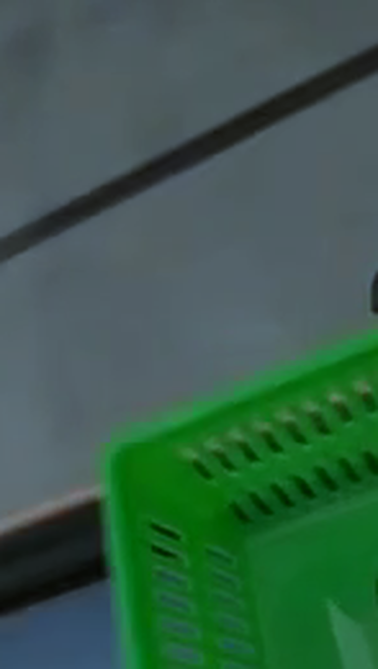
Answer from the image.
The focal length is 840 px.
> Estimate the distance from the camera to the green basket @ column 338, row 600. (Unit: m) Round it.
0.2 m
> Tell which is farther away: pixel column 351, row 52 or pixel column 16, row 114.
pixel column 16, row 114
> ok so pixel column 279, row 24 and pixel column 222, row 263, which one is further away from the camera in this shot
pixel column 279, row 24
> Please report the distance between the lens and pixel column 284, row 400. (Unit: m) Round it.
0.2 m
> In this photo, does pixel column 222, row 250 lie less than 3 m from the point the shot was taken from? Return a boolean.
true
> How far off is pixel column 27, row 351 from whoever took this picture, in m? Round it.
1.5 m
